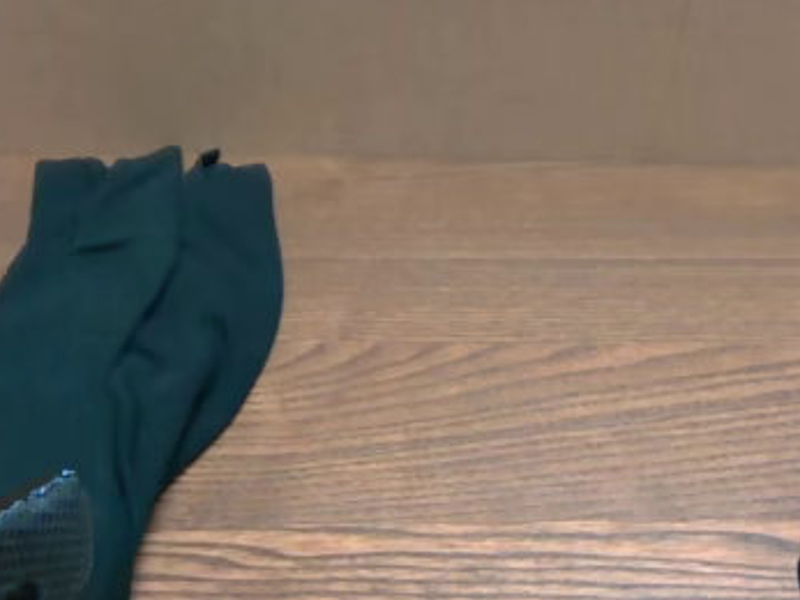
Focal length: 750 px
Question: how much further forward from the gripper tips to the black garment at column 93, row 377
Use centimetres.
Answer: about 20.7 cm

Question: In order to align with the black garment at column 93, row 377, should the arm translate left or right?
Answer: left

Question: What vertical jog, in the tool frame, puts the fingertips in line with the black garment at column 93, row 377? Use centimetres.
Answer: down by 12.9 cm

